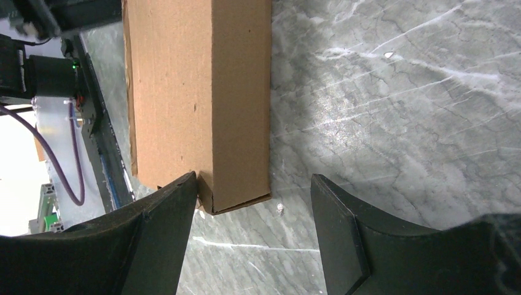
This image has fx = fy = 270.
Tell me the sideways distance I'd have to cover to line up with the box at <198, 42>. Answer in cm.
=> Around 2.9cm to the left.
The box at <198, 42> — how far ahead of the fingertips along the approach axis, in cm?
=> 4.7cm in the pointing direction.
